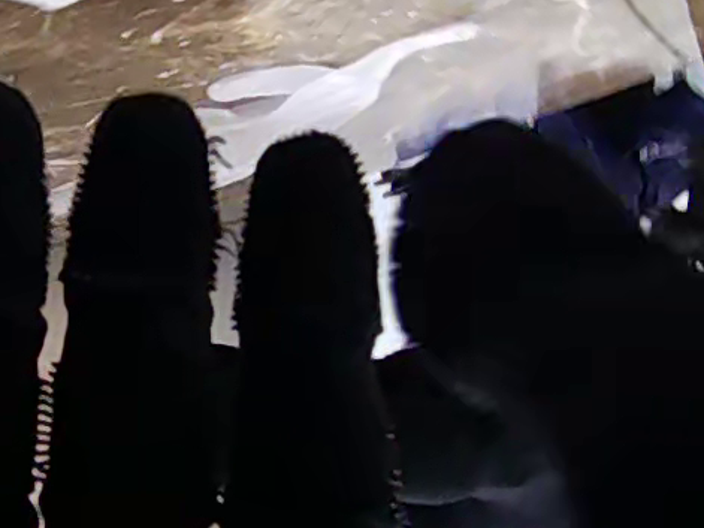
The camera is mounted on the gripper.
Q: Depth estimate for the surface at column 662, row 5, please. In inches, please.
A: 20.7
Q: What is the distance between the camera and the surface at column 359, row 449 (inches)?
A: 4.2
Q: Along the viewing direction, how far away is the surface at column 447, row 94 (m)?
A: 0.581
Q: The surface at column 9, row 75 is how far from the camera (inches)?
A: 11.7
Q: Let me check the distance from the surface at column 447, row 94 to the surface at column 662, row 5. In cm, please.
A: 12.3
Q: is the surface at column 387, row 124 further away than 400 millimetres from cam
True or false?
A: True.
